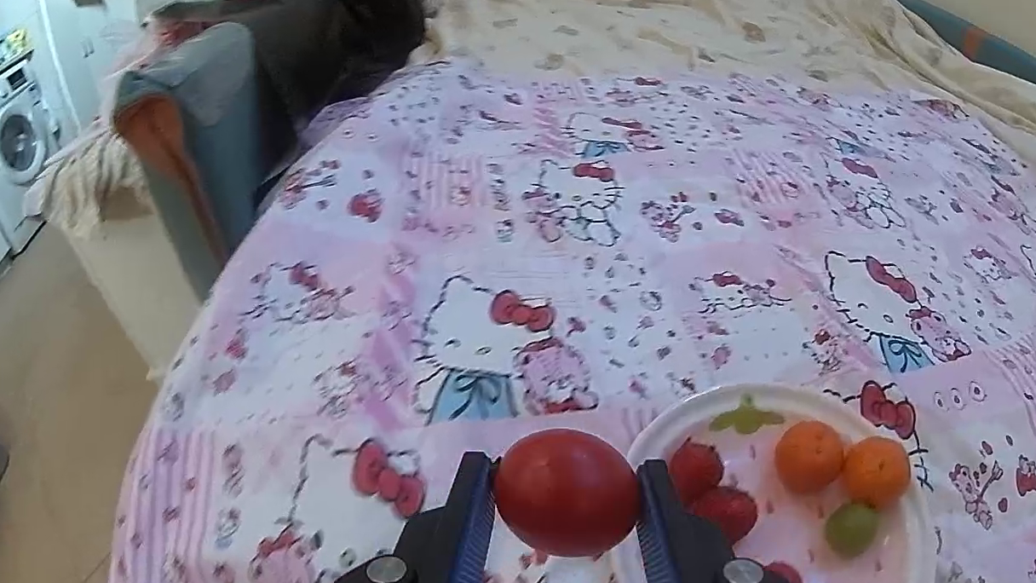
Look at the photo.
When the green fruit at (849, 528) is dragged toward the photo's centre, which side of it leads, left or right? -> Left
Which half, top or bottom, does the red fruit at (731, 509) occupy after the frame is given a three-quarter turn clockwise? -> Top
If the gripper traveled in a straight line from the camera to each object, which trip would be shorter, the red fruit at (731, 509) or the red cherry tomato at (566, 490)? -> The red cherry tomato
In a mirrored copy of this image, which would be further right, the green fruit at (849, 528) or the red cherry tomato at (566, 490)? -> The red cherry tomato
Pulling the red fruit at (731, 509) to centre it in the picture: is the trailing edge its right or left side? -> Right
